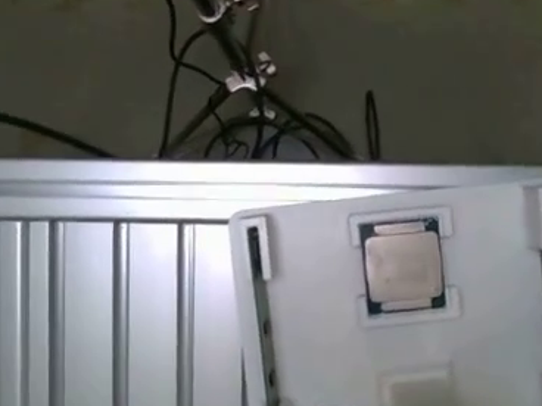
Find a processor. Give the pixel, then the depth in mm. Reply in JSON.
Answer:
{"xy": [402, 265], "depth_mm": 325}

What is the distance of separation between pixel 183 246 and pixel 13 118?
0.858 ft

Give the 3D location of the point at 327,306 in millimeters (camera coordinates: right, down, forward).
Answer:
(34, 61, 340)

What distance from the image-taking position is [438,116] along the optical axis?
1181 mm

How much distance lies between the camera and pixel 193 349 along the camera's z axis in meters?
0.353

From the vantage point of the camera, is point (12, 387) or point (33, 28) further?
point (33, 28)

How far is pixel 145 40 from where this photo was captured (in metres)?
1.232

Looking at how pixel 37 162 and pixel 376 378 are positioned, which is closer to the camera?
pixel 376 378

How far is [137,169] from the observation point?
358 mm

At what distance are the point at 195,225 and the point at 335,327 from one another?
0.104m

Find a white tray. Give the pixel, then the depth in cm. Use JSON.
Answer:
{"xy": [492, 337], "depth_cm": 33.3}

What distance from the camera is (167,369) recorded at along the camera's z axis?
13.92 inches

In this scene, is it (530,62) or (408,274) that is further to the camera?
(530,62)

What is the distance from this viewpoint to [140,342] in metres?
0.355

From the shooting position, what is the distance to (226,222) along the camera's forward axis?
0.353 m

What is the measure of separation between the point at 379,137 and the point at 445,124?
0.455ft

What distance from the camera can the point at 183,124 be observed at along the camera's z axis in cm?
121.6

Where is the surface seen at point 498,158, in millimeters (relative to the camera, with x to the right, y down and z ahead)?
(468, -92, 1169)
